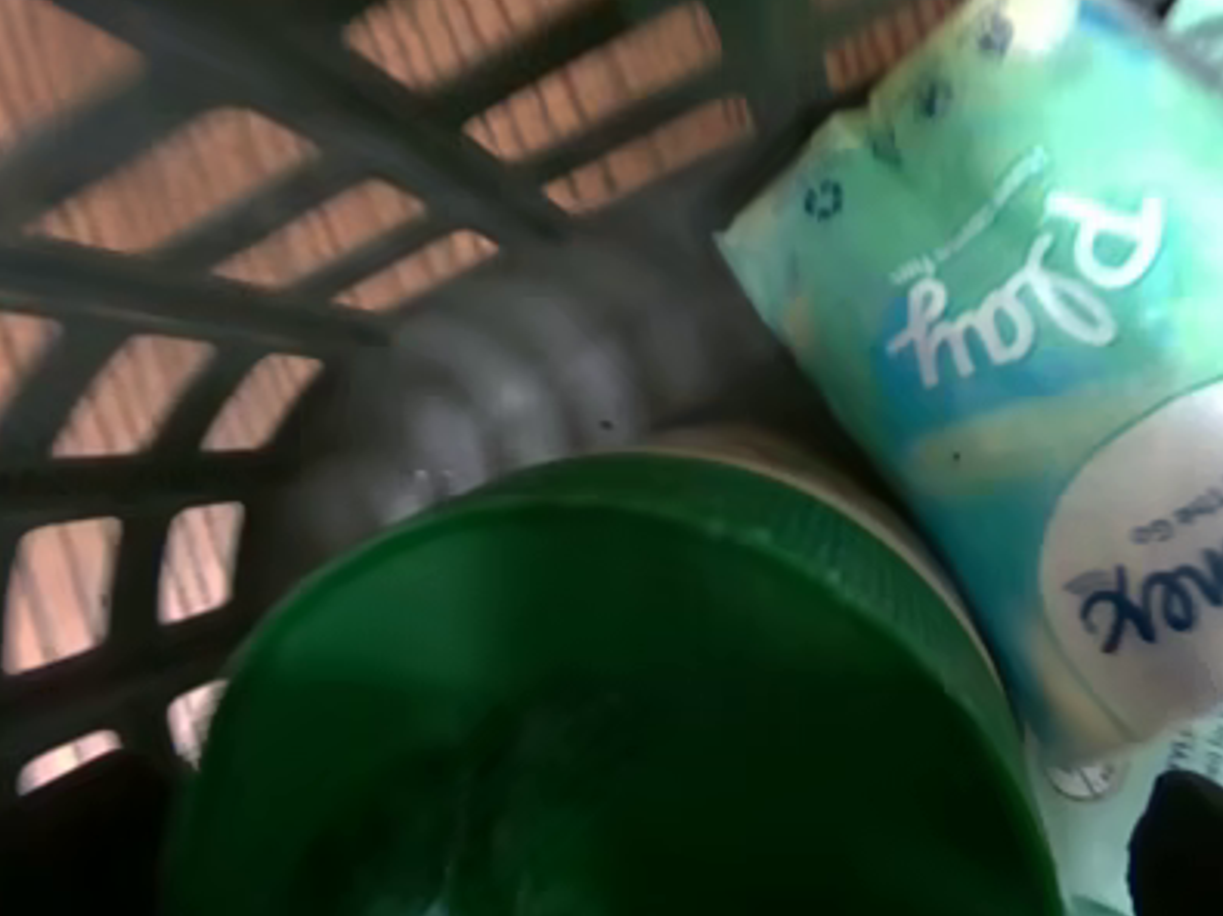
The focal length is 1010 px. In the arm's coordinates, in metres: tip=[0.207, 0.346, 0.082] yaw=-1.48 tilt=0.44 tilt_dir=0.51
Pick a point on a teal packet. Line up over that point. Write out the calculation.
Teal packet: at (1193, 428)
Going straight down, the gripper lands at: (641, 816)
Gap right in the image ≈ 0.050 m
Gap up in the image ≈ 0.037 m
Image right, in the arm's axes = (cos(yaw), sin(yaw)) = (cos(-1.48), sin(-1.48)) = (0.091, -0.996)
Image up, in the arm's axes = (-sin(yaw), cos(yaw)) = (0.996, 0.091)
Move = gap right × image right + gap up × image up = 0.050 × (0.091, -0.996) + 0.037 × (0.996, 0.091) = (0.041, -0.046) m
New position = tip + move = (0.207, 0.346) + (0.041, -0.046) = (0.248, 0.300) m
Length of the move = √(0.041² + (-0.046)²) = 0.062 m
Lined up before moving (within 0.02 m)? 0.062 ≥ 0.02, so no
